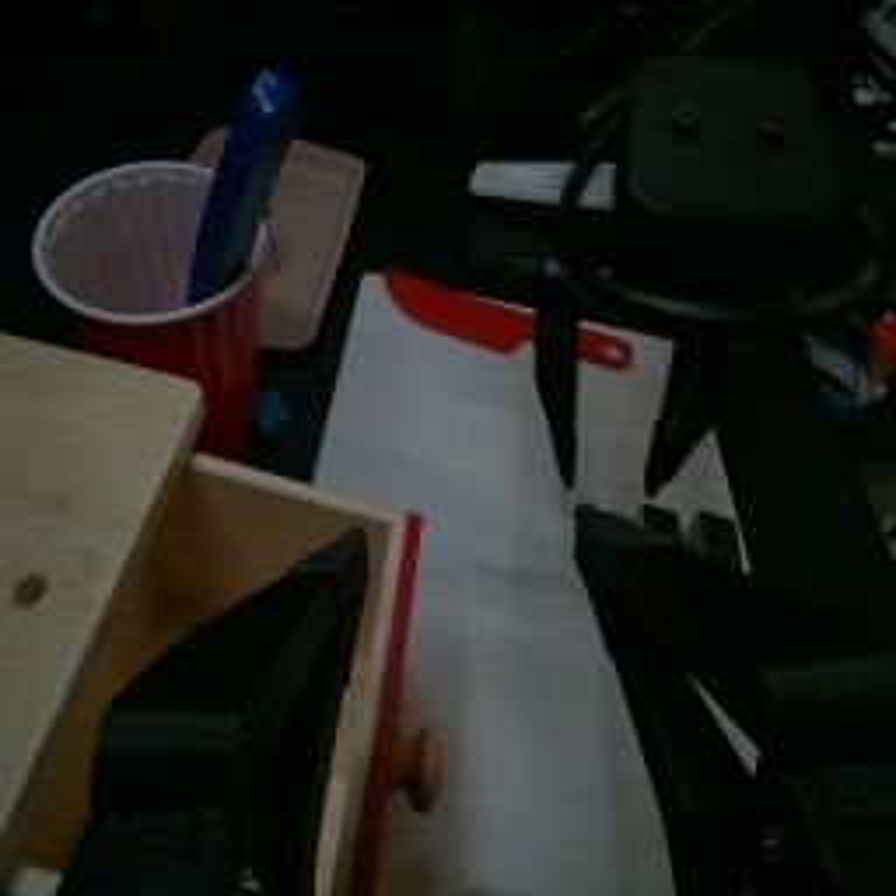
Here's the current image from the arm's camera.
Is the width of the blue knife above 4.8 cm? Answer yes or no. Answer: No.
The blue knife or the red cup, farther from camera? Answer: The red cup.
